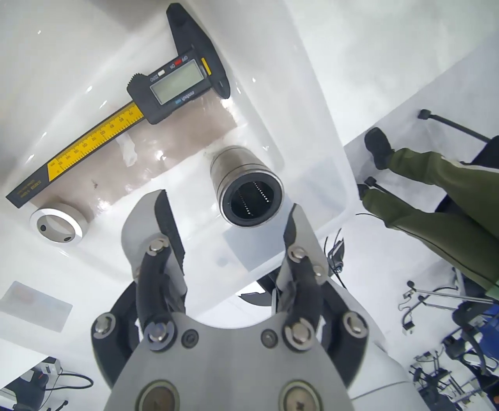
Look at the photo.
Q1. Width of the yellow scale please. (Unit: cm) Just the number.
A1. 1.5

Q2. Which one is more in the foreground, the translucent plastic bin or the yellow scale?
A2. yellow scale

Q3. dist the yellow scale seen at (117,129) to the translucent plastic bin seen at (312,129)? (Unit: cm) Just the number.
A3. 18.8

